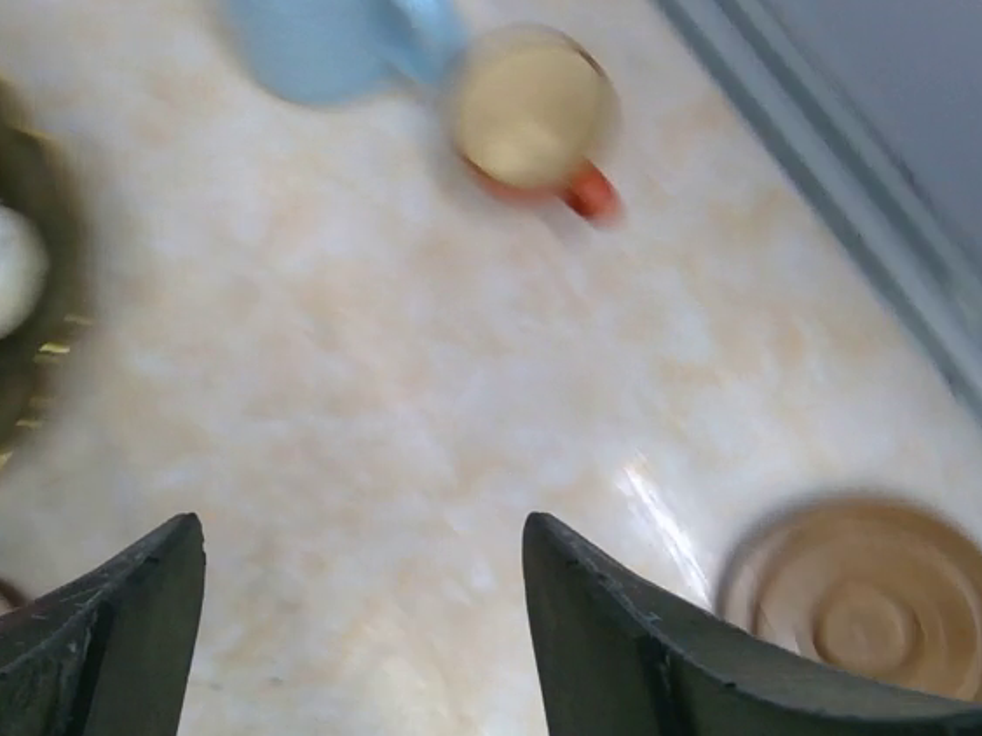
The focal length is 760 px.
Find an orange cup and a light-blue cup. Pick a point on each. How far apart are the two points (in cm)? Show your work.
Orange cup: at (529, 103), depth ≈ 30.2 cm
Light-blue cup: at (325, 47), depth ≈ 33.2 cm
Gap in the image plane ≈ 9.2 cm
Depth gap = 33.2 − 30.2 = 3.0 cm
Total distance = √(gap in the image plane² + depth gap²) = √(9.2² + 3.0²) = 9.7 cm
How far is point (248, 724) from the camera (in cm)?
34.6
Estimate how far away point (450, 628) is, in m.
0.34
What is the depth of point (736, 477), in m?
0.32
